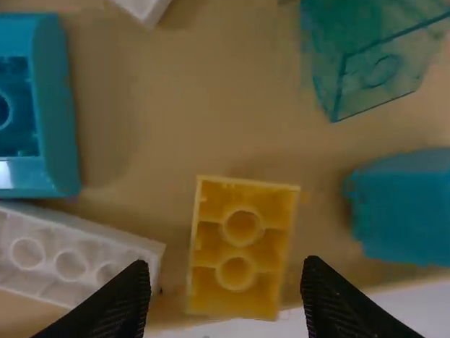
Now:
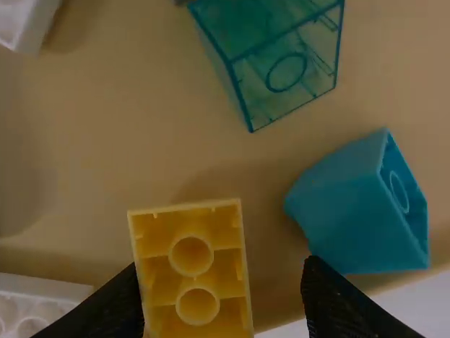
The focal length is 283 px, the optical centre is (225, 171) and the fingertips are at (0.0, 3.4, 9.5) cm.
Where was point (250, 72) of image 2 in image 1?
[355, 67]
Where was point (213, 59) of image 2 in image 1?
[313, 52]
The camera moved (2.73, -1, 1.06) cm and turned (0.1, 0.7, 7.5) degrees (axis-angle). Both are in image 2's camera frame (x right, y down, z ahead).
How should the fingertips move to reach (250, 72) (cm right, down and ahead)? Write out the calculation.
Match in image 1: (355, 67)
Lens distortion: small
With the camera's turn undone = (355, 67) rotated by (-0.1, -0.7, -7.5) degrees = (336, 52)
Disparity in x = 336 - 250 = 86 px
Pixels from centre = 336 - 225 = 111 px
Depth = (focal length · move right - pixels from centre · move ahead) / disparity = (283 · 2.73 - 111 · 1.06) / 86 = (772.59 - 117.66) / 86 = 654.93 / 86 = 7.6 cm
Right of the camera = (x - centre x) · depth / focal length = (250 - 225) · 7.6 / 283 = 0.7 cm
Down from the camera = (y - centre y) · depth / focal length = (72 - 171) · 7.6 / 283 = -2.7 cm
From the fingertips = (right, down, depth) - fingertips = (0.7, -2.7, 7.6) - (0.0, 3.4, 9.5) = (0.7, -6.1, -1.9) cm
Between the fingers? no
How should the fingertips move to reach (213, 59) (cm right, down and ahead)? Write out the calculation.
Match in image 1: (313, 52)
Lens distortion: small
With the camera's turn undone = (313, 52) rotated by (-0.1, -0.7, -7.5) degrees = (293, 43)
Disparity in x = 293 - 213 = 80 px
Pixels from centre = 293 - 225 = 68 px
Depth = (focal length · move right - pixels from centre · move ahead) / disparity = (283 · 2.73 - 68 · 1.06) / 80 = (772.59 - 72.08) / 80 = 700.51 / 80 = 8.8 cm
Right of the camera = (x - centre x) · depth / focal length = (213 - 225) · 8.8 / 283 = -0.4 cm
Down from the camera = (y - centre y) · depth / focal length = (59 - 171) · 8.8 / 283 = -3.5 cm
From the fingertips = (right, down, depth) - fingertips = (-0.4, -3.5, 8.8) - (0.0, 3.4, 9.5) = (-0.4, -6.9, -0.7) cm
Between the fingers? no
